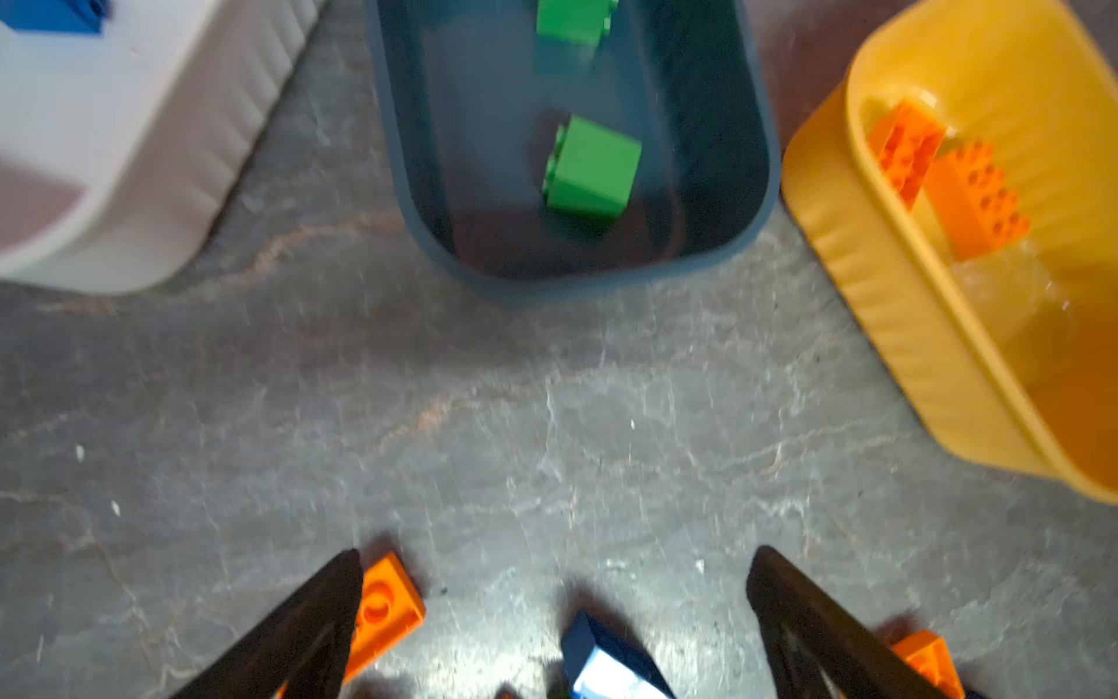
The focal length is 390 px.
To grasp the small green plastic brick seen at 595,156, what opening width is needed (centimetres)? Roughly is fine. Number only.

4

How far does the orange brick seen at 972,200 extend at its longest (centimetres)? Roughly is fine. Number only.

6

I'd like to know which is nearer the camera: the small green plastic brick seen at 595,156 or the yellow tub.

small green plastic brick

